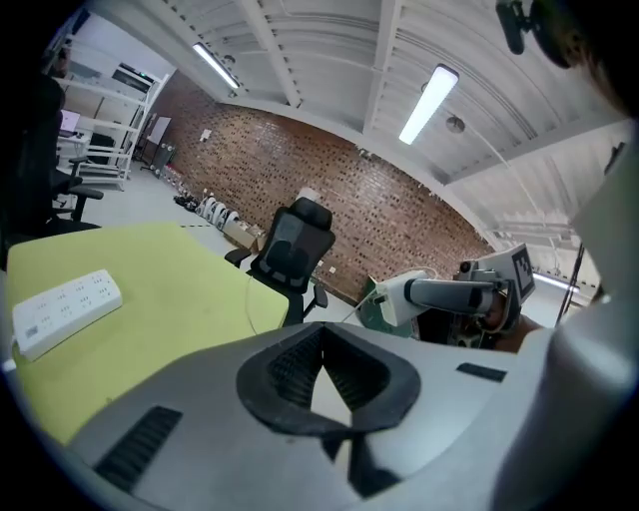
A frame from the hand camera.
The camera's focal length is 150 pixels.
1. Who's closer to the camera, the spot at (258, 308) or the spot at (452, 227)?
spot at (258, 308)
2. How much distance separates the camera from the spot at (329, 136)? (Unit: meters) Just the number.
2.26
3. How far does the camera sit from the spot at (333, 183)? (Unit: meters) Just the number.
2.35
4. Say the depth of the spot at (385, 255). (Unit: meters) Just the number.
2.38
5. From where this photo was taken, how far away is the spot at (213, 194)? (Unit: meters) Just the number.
2.62
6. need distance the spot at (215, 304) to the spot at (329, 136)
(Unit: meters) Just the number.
2.89
